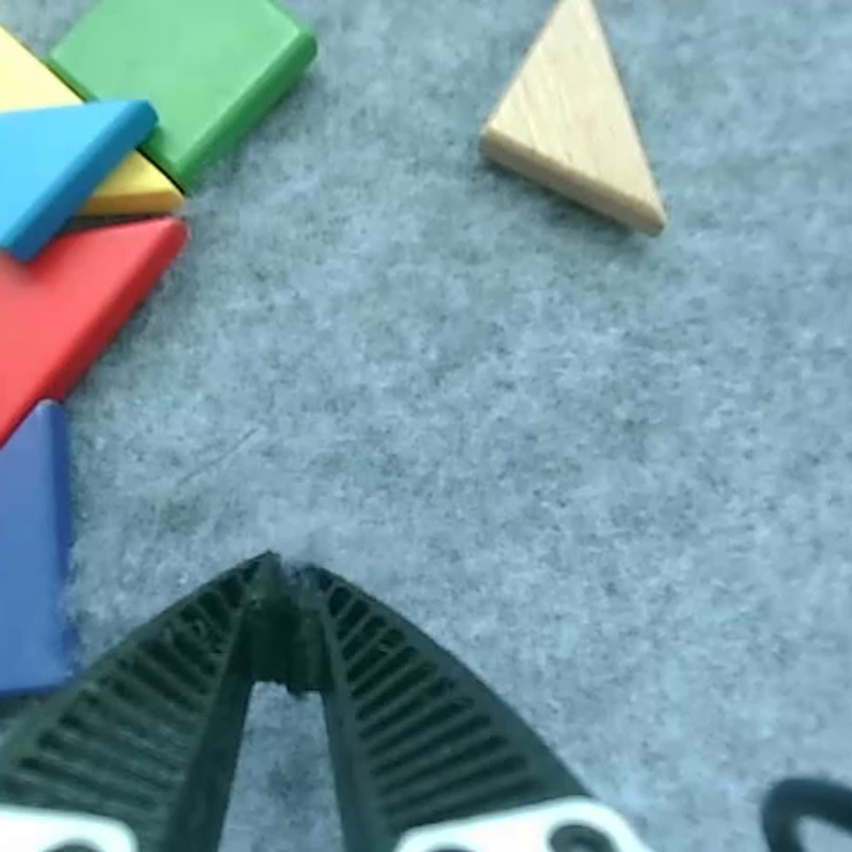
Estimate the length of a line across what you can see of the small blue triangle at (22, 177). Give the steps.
True size ≈ 2.4 cm
Edges: (16, 113), (30, 256)
Size in pixels = √((30 - 16)² + (256 - 113)²) = 144 px
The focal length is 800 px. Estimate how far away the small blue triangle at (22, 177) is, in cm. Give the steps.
Distance from the camera = focal length × true size / size in pixels = 800 × 2.4 / 144 = 13.3 cm
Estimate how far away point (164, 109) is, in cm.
14.0
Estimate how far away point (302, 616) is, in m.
0.115
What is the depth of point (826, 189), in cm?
13.7
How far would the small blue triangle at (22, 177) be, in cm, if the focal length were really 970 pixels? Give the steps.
Distance from the camera = focal length × true size / size in pixels = 970 × 2.4 / 144 = 16.2 cm
